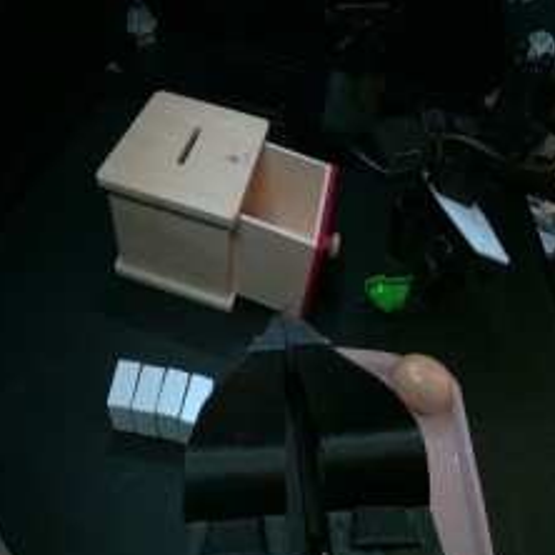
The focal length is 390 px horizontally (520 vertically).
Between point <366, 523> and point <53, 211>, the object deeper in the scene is point <53, 211>.
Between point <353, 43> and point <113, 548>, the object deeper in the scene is point <353, 43>.
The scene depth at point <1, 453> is 12.6 inches.
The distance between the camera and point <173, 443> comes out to 13.5 inches.
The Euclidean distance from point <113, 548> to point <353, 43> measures 21.4 inches.
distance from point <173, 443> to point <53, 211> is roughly 11.4 inches
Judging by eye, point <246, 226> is 14.9 inches from the camera.
